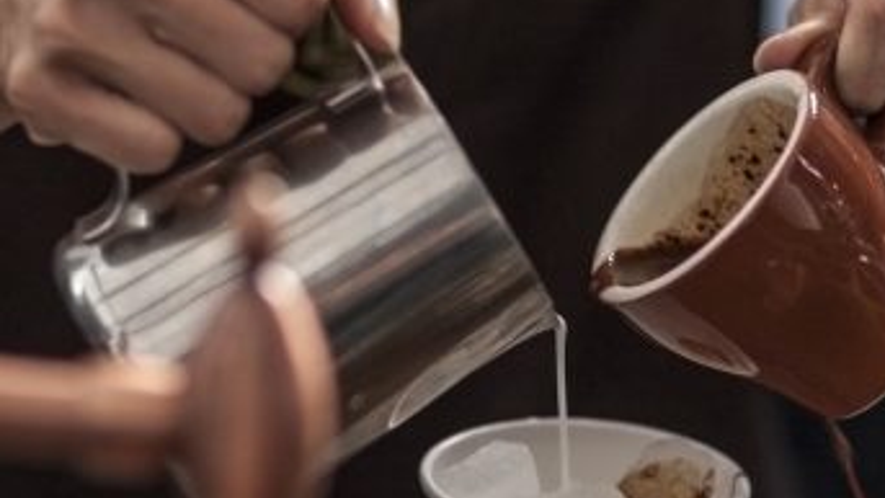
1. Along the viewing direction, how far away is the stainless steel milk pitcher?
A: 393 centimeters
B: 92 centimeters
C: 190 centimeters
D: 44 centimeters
B
